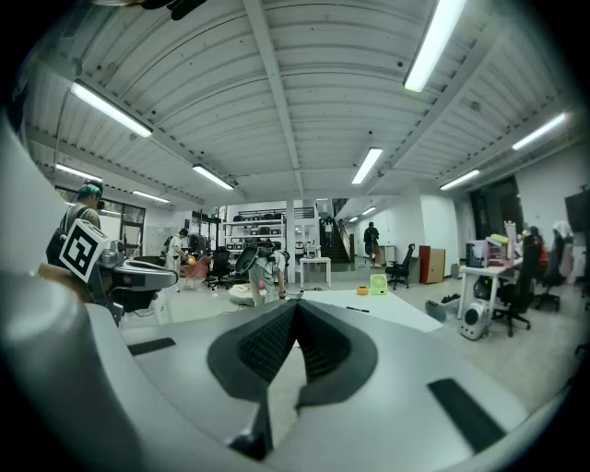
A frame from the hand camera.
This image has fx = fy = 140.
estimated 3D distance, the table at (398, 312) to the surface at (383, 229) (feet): 15
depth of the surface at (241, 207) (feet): 15
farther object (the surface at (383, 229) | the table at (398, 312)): surface at (383, 229)
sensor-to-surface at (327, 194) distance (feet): 13
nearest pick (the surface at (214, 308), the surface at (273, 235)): surface at (214, 308)
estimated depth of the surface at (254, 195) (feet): 14
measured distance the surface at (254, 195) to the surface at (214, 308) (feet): 11
